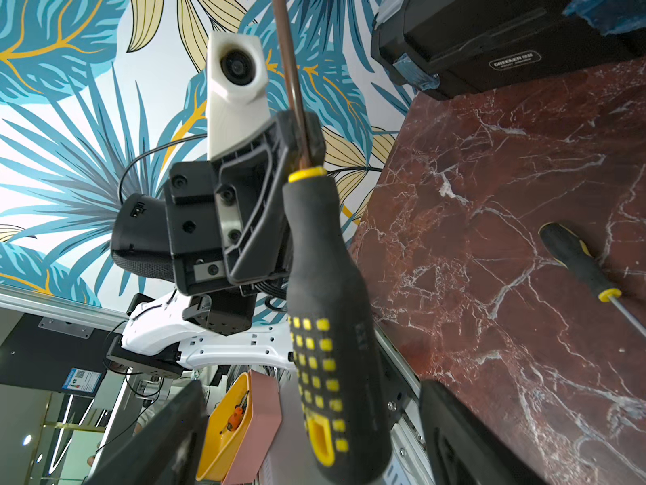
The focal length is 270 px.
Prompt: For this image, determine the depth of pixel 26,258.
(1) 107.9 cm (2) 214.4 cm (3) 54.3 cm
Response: (3) 54.3 cm

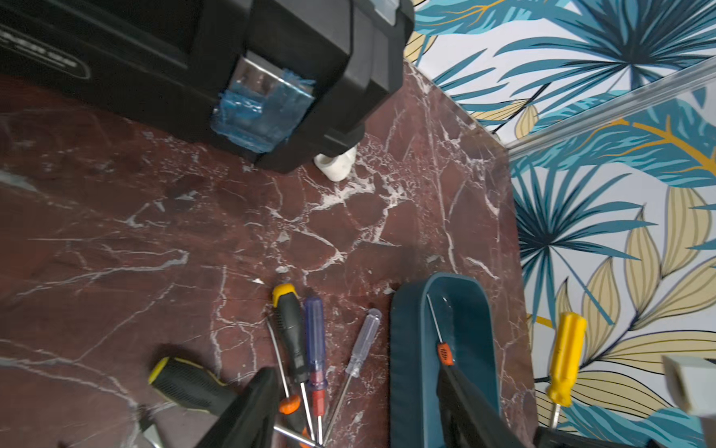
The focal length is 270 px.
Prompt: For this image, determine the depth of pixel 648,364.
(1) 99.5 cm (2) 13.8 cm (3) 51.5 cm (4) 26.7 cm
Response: (3) 51.5 cm

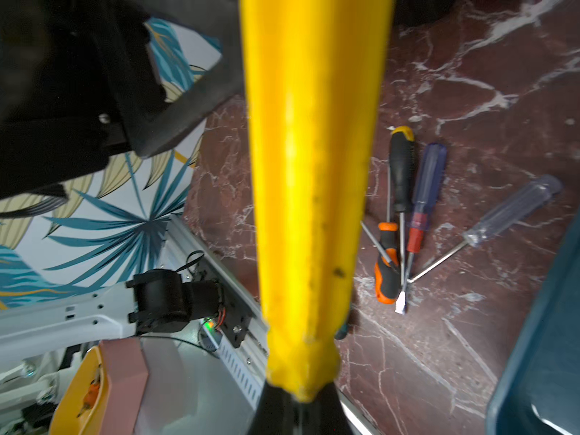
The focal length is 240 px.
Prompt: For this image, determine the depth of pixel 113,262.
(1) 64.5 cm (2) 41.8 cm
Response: (1) 64.5 cm

